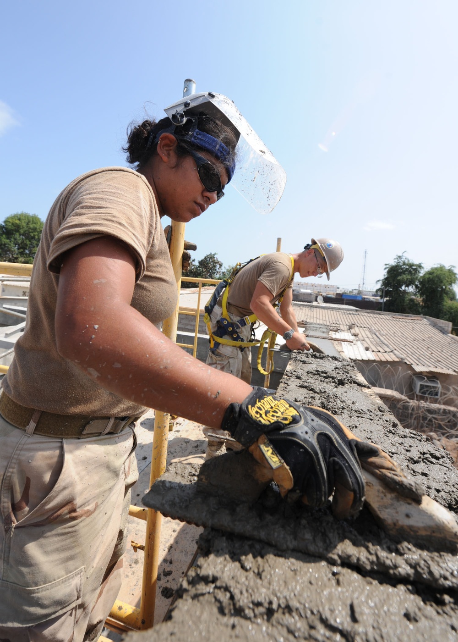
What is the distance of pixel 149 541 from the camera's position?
1892 millimetres

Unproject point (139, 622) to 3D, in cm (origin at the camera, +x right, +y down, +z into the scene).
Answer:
(-55, 184, 189)

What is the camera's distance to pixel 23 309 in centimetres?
726

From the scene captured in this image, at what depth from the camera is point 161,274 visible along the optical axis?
120cm

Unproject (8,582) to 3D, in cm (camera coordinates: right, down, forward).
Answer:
(-76, 89, 106)

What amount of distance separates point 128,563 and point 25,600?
6.26 feet

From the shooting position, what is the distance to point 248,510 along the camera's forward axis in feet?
3.42

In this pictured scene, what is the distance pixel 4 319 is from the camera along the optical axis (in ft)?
26.2

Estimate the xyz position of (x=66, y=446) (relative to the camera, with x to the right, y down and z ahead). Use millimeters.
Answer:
(-591, 457, 1131)

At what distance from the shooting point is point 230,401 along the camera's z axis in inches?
34.1

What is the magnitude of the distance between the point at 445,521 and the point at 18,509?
1382 millimetres

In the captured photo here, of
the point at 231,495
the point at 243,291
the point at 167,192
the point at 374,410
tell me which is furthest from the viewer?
the point at 243,291

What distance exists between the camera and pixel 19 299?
331 inches

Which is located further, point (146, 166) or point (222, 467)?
point (146, 166)

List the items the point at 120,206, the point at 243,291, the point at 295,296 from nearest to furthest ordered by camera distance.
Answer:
the point at 120,206, the point at 243,291, the point at 295,296

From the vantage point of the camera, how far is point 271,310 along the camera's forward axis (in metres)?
3.24

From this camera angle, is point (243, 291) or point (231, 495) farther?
point (243, 291)

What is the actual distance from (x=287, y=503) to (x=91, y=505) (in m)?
0.74

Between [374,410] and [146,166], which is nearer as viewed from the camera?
[146,166]

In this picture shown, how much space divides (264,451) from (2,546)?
98 cm

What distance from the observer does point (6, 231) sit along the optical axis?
4159 centimetres

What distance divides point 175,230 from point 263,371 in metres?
2.25

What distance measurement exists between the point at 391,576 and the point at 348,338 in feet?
34.5
